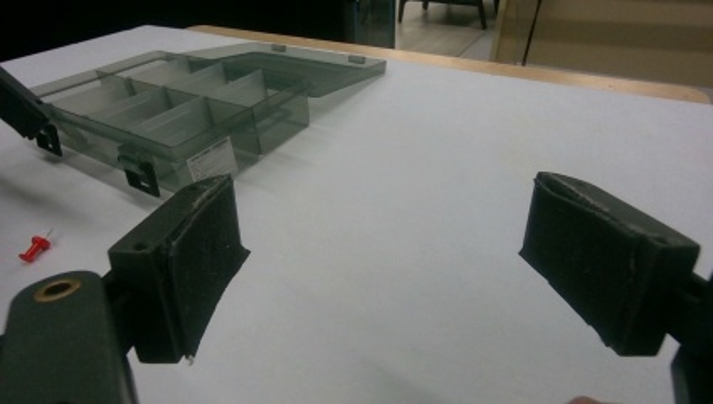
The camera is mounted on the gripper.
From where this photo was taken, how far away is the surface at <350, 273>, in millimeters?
Around 187 mm
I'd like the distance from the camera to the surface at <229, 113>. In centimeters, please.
Around 26.3 cm
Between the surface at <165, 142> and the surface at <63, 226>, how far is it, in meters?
Around 0.080 m
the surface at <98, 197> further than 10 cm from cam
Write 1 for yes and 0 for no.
1
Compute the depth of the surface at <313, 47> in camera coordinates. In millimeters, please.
Around 554 mm
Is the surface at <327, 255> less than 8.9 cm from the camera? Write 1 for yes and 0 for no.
0
